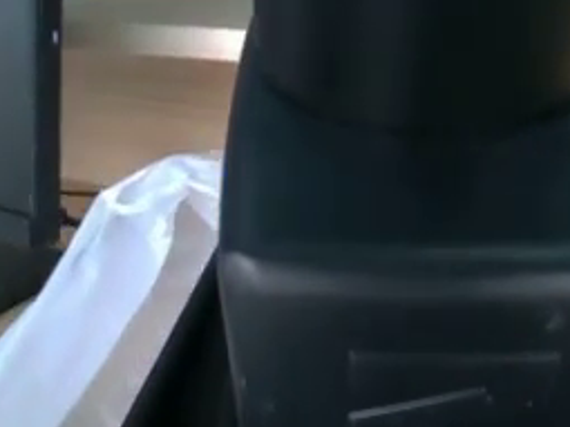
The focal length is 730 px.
| farther object (pixel (188, 419) | the black bottle at (437, 320)) | pixel (188, 419) |
| farther object (pixel (34, 54) | pixel (262, 419)) | pixel (34, 54) |
| farther object (pixel (166, 81) | pixel (323, 412)) | pixel (166, 81) |
| 3D distance between pixel (188, 419) and the black bottle at (437, 320) | 0.043 m |
| pixel (157, 115) depth (from camera) | 0.590 m |
